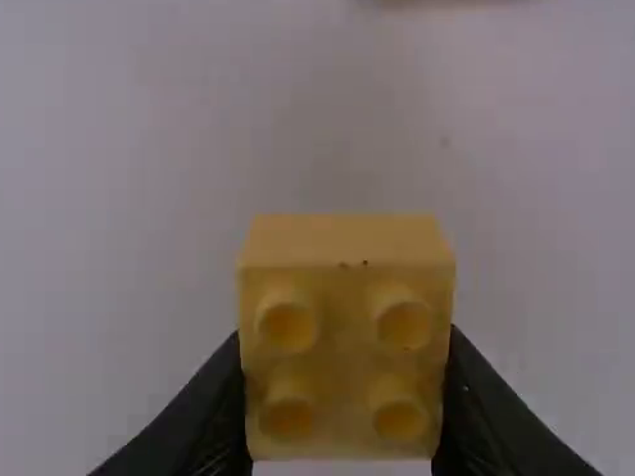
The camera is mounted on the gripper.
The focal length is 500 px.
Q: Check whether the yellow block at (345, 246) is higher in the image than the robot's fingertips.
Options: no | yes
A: yes
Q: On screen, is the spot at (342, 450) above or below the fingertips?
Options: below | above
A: below
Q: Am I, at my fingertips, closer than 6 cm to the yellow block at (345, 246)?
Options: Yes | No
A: Yes
